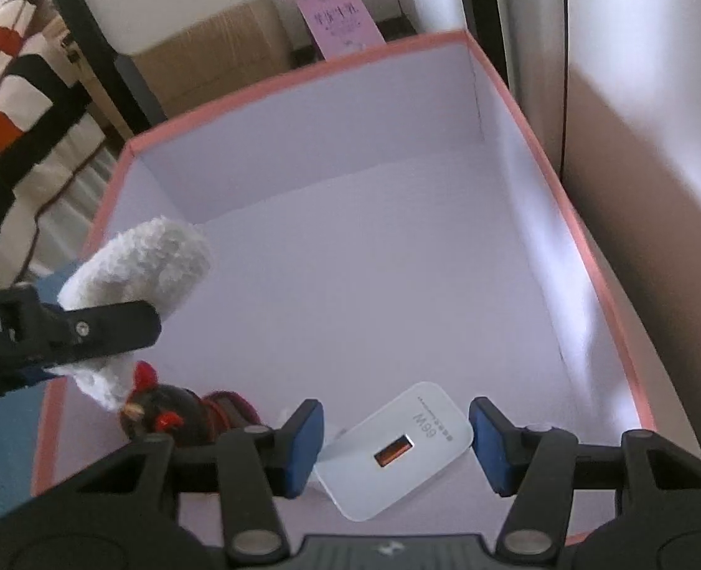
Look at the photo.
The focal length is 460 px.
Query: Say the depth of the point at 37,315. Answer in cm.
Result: 10.5cm.
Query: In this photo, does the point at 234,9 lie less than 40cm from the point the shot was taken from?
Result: Nope.
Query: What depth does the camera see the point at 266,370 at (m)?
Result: 0.320m.
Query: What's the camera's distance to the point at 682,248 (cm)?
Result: 21.8cm.
